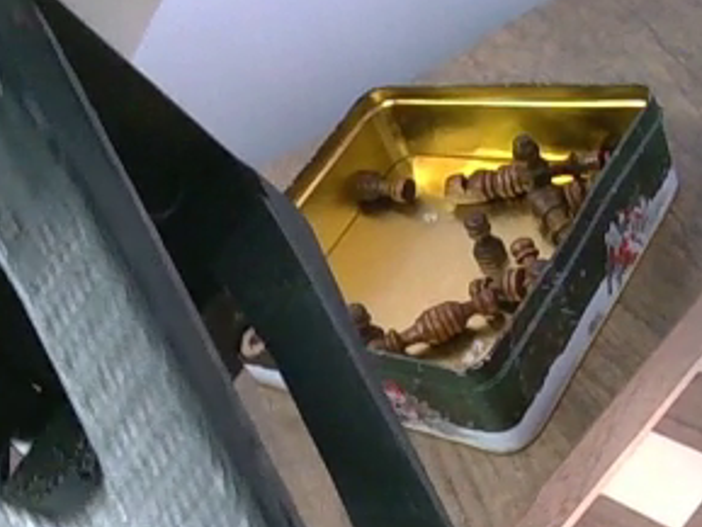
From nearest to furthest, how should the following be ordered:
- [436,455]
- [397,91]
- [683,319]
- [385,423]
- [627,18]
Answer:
[385,423] → [683,319] → [436,455] → [397,91] → [627,18]

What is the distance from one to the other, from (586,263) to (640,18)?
23.2 cm

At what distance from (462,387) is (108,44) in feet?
0.871

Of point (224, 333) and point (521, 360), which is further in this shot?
point (521, 360)

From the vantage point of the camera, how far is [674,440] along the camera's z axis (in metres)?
0.334

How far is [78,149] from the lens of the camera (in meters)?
0.079

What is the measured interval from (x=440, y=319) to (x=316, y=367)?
1.041ft

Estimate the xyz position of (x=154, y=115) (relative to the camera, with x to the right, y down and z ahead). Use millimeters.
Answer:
(-28, -21, 135)

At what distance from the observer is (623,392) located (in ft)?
1.177

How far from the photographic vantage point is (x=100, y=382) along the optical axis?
72mm

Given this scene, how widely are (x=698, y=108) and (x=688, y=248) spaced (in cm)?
9.9

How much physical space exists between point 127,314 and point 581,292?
348 mm

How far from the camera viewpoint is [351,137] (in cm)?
53.4

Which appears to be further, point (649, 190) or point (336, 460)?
point (649, 190)

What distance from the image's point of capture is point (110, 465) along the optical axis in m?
0.071

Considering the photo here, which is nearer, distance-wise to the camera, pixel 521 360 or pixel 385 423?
pixel 385 423

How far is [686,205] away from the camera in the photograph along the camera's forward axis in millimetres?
451

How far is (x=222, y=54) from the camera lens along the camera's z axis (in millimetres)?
665

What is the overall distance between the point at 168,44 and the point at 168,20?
0.016 m

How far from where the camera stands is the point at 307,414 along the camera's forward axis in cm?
12.2

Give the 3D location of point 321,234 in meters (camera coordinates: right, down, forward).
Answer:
(-0.017, -0.015, 0.530)

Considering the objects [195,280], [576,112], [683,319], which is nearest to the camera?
[195,280]

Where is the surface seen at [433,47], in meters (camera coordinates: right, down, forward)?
(0.058, -0.154, 0.708)
